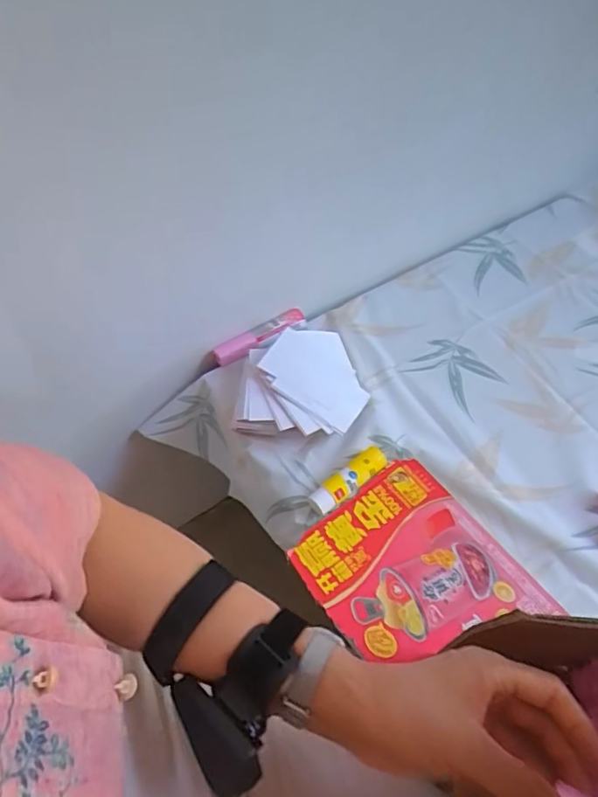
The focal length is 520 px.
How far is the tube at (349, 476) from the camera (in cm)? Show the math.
Edge pixels: (313, 509), (383, 451)
Real size ≈ 10.7 cm
Apparent size = √((383 - 313)² + (509 - 451)²) = 91 px
Depth = focal length · real size / apparent size = 520 · 10.7 / 91 = 61.1 cm
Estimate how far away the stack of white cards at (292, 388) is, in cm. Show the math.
Edge pixels: (237, 399), (369, 398)
Real size ≈ 17.2 cm
Apparent size = √((369 - 237)² + (399 - 398)²) = 132 px
Depth = focal length · real size / apparent size = 520 · 17.2 / 132 = 67.8 cm
